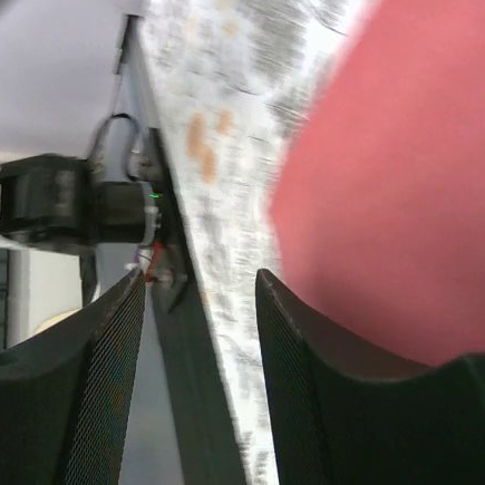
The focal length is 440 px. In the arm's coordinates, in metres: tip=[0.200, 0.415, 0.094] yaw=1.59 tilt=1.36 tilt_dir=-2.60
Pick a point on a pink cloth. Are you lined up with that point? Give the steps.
Pink cloth: pixel (417, 200)
Where the gripper would land if lowered vertically: (382, 279)
Offset right in the picture ≈ 0.037 m
Offset up in the picture ≈ 0.025 m
Picture right, in the arm's axes = (cos(yaw), sin(yaw)) = (cos(1.59), sin(1.59)) = (-0.019, 1.000)
Picture up, in the arm's axes = (-sin(yaw), cos(yaw)) = (-1.000, -0.019)
Move = offset right × picture right + offset up × picture up = 0.037 × (-0.019, 1.000) + 0.025 × (-1.000, -0.019) = (-0.026, 0.037) m
New position = tip + move = (0.200, 0.415) + (-0.026, 0.037) = (0.174, 0.452) m
Distance to move = √((-0.026)² + 0.037²) = 0.045 m
Lined up (within 0.02 m)? 0.045 ≥ 0.02, so no
